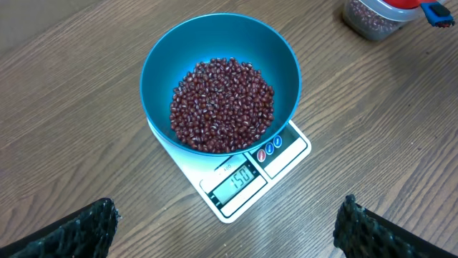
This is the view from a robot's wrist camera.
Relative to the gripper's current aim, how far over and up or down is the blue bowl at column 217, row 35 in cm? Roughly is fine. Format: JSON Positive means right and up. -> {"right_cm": -2, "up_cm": 5}
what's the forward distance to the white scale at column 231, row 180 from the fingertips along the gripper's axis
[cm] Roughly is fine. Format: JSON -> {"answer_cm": 16}
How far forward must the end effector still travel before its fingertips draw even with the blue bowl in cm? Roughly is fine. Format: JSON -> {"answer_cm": 24}
